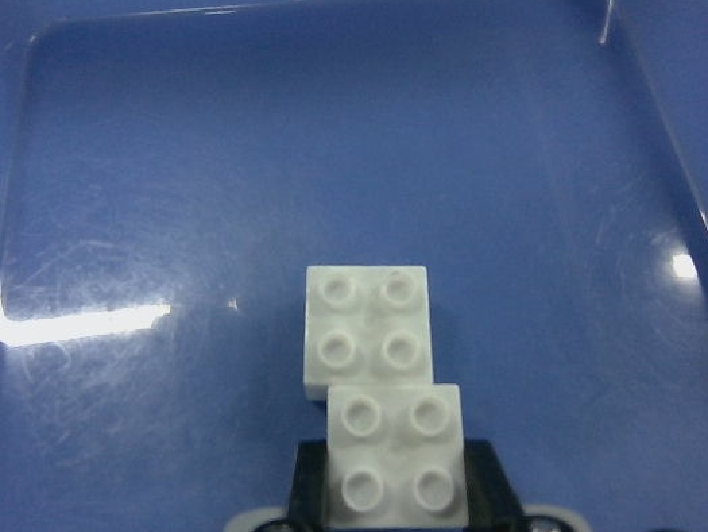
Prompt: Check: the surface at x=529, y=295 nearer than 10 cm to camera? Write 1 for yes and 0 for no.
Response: 0

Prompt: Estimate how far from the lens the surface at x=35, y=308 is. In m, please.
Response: 0.182 m

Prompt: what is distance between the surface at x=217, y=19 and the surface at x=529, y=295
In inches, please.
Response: 5.9 in

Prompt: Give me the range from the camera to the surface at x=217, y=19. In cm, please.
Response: 22.9 cm

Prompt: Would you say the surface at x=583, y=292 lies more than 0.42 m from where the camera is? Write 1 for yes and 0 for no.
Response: 0

